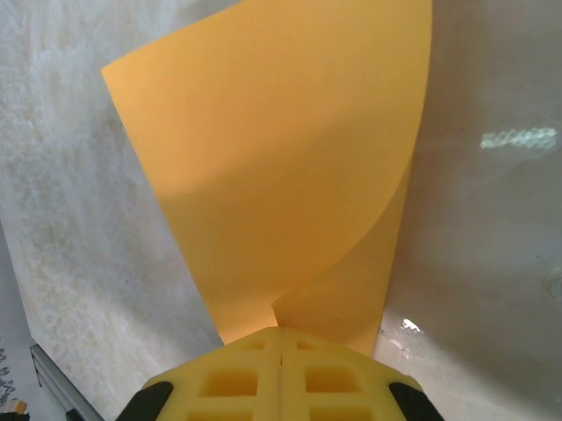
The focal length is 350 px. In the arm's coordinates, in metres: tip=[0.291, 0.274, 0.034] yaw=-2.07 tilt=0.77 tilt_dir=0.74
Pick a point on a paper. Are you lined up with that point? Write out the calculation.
Paper: pixel (270, 116)
Going straight down, the gripper lands at: (324, 317)
Error right in the picture ≈ -0.018 m
Error up in the picture ≈ 0.061 m
Picture right, in the arm's axes = (cos(yaw), sin(yaw)) = (cos(-2.07), sin(-2.07)) = (-0.479, -0.878)
Picture up, in the arm's axes = (-sin(yaw), cos(yaw)) = (0.878, -0.479)
Move = error right × picture right + error up × picture up = -0.018 × (-0.479, -0.878) + 0.061 × (0.878, -0.479) = (0.062, -0.013) m
Target = tip + move = (0.291, 0.274) + (0.062, -0.013) = (0.353, 0.261) m
Length of the move = √(0.062² + (-0.013)²) = 0.063 m
Lined up (within 0.02 m)? 0.063 ≥ 0.02, so no
